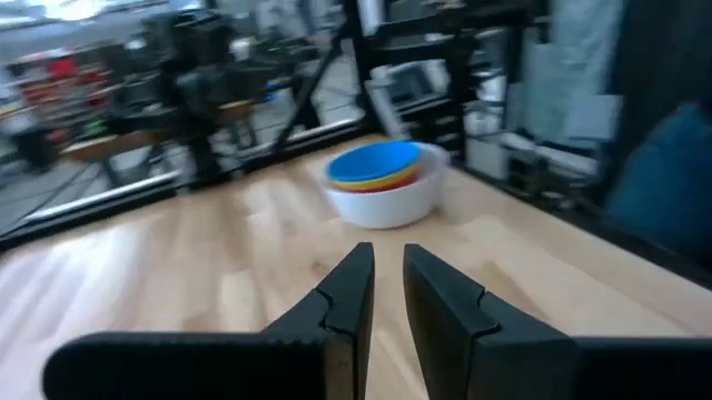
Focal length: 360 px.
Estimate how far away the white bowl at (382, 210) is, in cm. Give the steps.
Actual size ≈ 13.9 cm
Edges: (337, 210), (445, 172)
Apparent size = √((445 - 337)² + (210 - 172)²) = 114 px
Depth = focal length · actual size / apparent size = 360 · 13.9 / 114 = 43.9 cm
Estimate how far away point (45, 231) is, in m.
0.67
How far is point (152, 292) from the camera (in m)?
0.43
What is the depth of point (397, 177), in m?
0.41
